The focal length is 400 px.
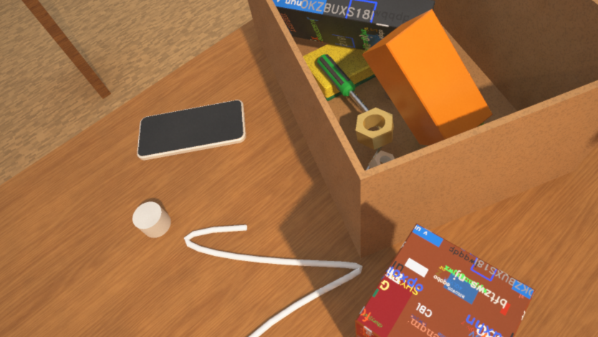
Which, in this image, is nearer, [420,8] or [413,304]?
[413,304]

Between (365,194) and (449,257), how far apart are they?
0.314 feet

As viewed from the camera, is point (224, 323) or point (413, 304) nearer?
point (413, 304)

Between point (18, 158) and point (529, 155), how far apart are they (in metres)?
2.085

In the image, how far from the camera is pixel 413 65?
345 mm

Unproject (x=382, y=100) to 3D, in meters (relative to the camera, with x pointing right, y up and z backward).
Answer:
(0.111, 0.089, -0.528)

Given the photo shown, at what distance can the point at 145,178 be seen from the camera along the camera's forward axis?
0.517 meters

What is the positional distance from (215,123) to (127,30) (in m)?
1.989

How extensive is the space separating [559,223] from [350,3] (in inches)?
12.90

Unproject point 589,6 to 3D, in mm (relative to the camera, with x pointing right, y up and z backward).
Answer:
(255, 141, -347)

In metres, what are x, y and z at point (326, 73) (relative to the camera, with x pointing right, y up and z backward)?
(0.036, 0.121, -0.512)

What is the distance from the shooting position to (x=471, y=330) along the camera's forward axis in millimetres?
198

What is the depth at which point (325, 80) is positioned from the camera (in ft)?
1.712

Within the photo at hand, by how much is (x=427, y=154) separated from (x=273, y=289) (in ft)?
0.740

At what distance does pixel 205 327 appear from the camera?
1.347 feet

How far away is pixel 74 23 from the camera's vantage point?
230.7 centimetres

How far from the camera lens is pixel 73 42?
221.8 centimetres

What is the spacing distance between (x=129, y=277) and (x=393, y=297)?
13.40 inches

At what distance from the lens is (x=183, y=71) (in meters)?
0.609

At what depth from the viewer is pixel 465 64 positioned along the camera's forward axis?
54.1 centimetres
